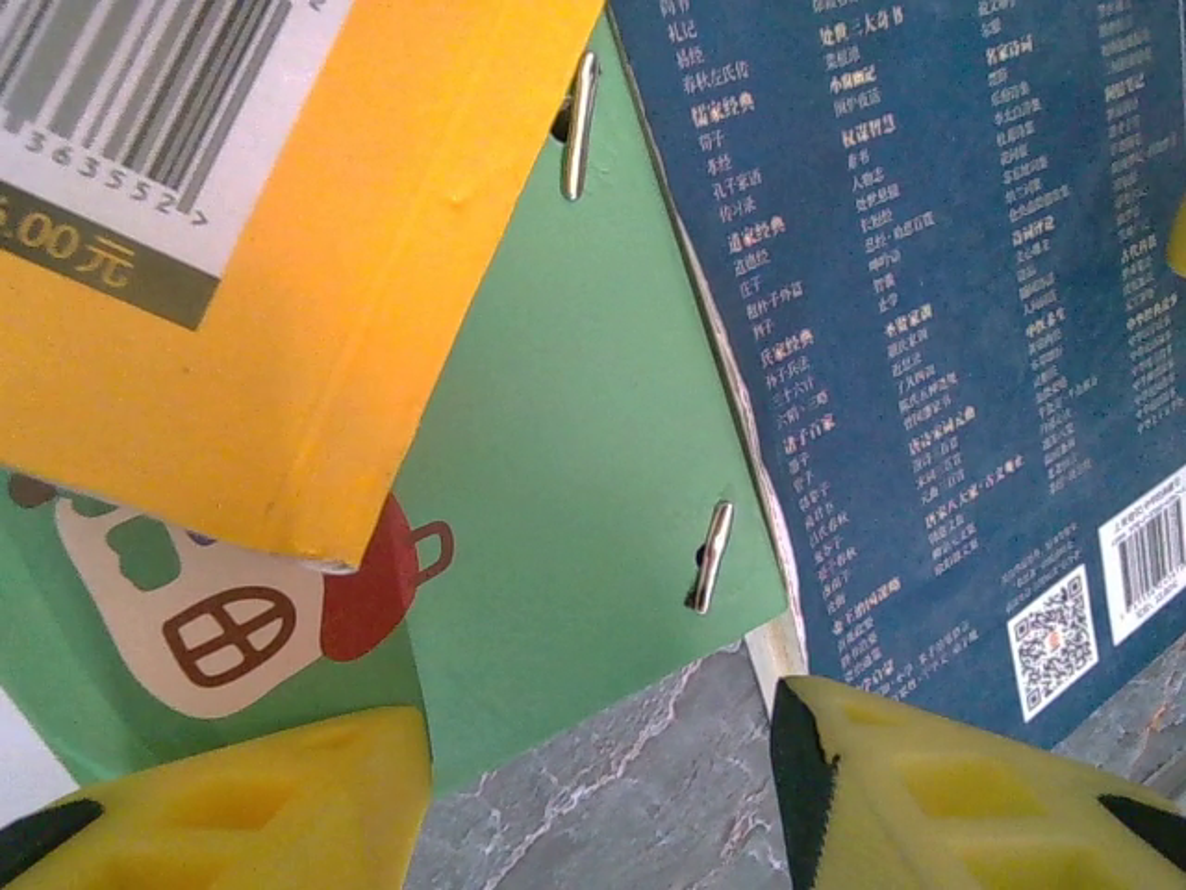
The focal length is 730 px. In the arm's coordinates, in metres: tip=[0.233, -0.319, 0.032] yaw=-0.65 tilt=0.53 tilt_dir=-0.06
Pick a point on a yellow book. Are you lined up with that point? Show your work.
Yellow book: pixel (278, 279)
Spot straight below the gripper: (576, 698)
Offset right in the picture ~ -0.034 m
Offset up in the picture ~ 0.053 m
Picture right, in the arm's axes = (cos(yaw), sin(yaw)) = (cos(-0.65), sin(-0.65)) = (0.796, -0.605)
Picture up, in the arm's axes = (-sin(yaw), cos(yaw)) = (0.605, 0.796)
Move = offset right * picture right + offset up * picture up = -0.034 * (0.796, -0.605) + 0.053 * (0.605, 0.796) = (0.005, 0.063) m
New position = tip + move = (0.233, -0.319) + (0.005, 0.063) = (0.238, -0.256) m
Length of the move = sqrt(0.005**2 + 0.063**2) = 0.063 m
Lined up (within 0.02 m)? 0.063 >= 0.02, so no
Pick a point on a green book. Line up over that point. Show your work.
Green book: pixel (575, 483)
Spot straight below the gripper: (576, 698)
Offset right in the picture ~ 0.000 m
Offset up in the picture ~ 0.030 m
Picture right, in the arm's axes = (cos(yaw), sin(yaw)) = (cos(-0.65), sin(-0.65)) = (0.796, -0.605)
Picture up, in the arm's axes = (-sin(yaw), cos(yaw)) = (0.605, 0.796)
Move = offset right * picture right + offset up * picture up = 0.000 * (0.796, -0.605) + 0.030 * (0.605, 0.796) = (0.018, 0.024) m
New position = tip + move = (0.233, -0.319) + (0.018, 0.024) = (0.251, -0.295) m
Length of the move = sqrt(0.018**2 + 0.024**2) = 0.030 m
Already lined up (within 0.02 m)? 0.030 >= 0.02, so no
